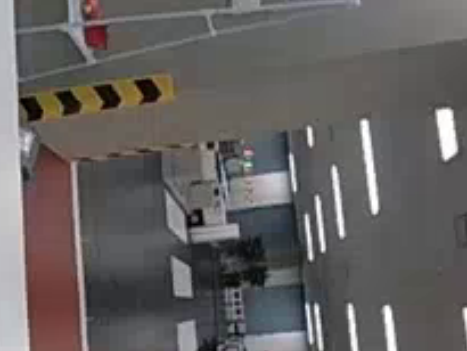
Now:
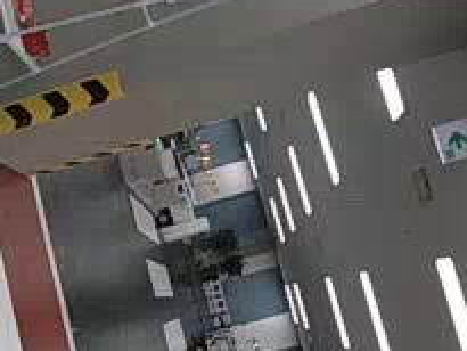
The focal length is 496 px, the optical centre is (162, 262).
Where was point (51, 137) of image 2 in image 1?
[97, 127]
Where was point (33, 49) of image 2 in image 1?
[92, 40]
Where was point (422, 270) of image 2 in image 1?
[448, 317]
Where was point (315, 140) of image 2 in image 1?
[361, 165]
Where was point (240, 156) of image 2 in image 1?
[282, 166]
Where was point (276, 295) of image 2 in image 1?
[296, 311]
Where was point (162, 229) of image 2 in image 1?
[192, 229]
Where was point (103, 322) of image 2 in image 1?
[118, 314]
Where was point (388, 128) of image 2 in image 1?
[437, 167]
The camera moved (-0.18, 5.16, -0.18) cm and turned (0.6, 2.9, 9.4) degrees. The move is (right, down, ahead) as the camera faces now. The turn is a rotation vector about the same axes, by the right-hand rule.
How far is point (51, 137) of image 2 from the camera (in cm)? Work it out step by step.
In image 1: (97, 127)
Lens distortion: small
Corrected for the turn = (97, 127) rotated by (-0.6, -2.9, -9.4) degrees = (51, 146)
Parallax in y = 146 - 137 = 9 px, too small to triangulate
Depth by eye ≈ 258.0 cm
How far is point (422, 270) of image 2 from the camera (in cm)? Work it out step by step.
In image 1: (448, 317)
Lens distortion: small
Corrected for the turn = (448, 317) rotated by (-0.6, -2.9, -9.4) degrees = (421, 276)
Parallax in y = 276 - 270 = 6 px, too small to triangulate
Depth by eye ≈ 438.1 cm
